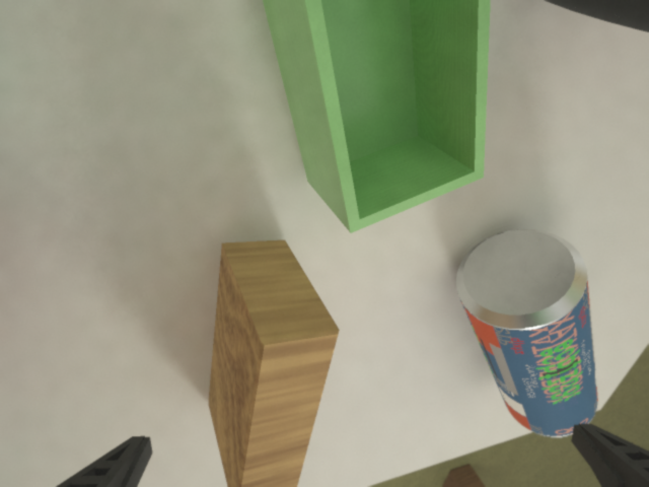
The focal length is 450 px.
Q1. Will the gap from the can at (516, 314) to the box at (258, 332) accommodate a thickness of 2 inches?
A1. Yes

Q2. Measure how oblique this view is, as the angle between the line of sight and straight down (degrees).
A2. 41

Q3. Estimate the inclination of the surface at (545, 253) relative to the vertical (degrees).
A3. 0

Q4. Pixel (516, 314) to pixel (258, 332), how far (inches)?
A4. 4

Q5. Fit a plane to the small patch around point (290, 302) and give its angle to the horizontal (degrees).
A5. 90

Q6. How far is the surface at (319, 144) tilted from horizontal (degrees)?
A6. 90

